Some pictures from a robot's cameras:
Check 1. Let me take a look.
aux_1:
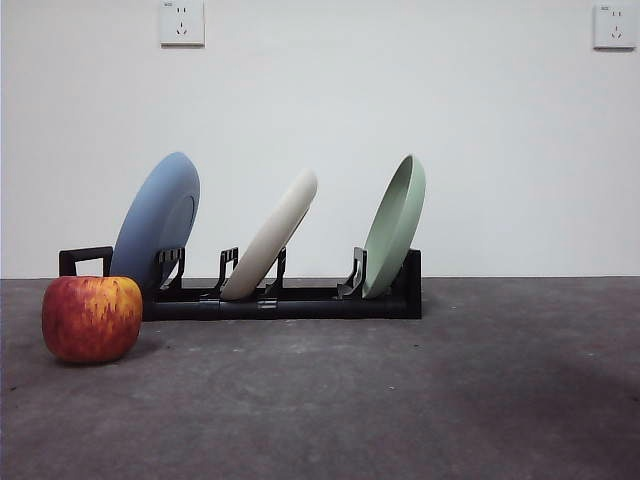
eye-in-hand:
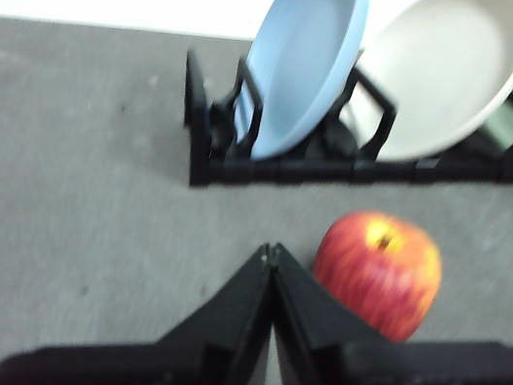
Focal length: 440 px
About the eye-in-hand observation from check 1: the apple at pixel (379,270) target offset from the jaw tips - right: 6cm, down: 6cm, forward: 9cm
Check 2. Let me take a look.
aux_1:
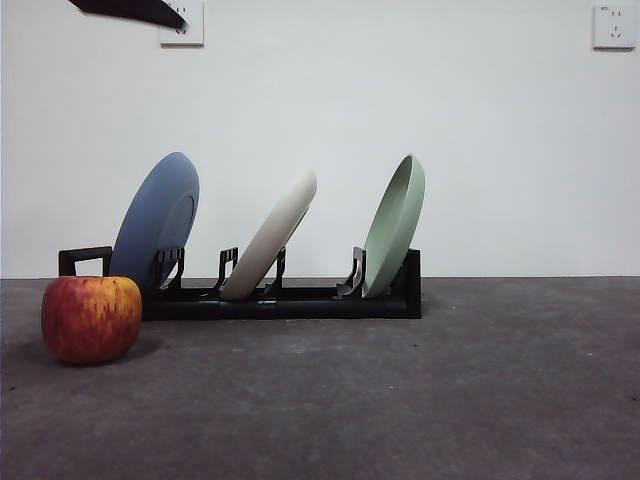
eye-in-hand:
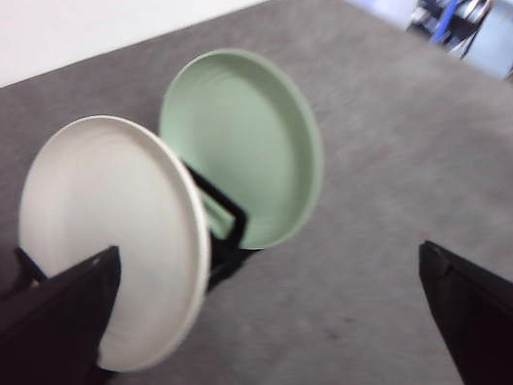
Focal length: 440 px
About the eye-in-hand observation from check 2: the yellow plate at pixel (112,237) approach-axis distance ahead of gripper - 23cm
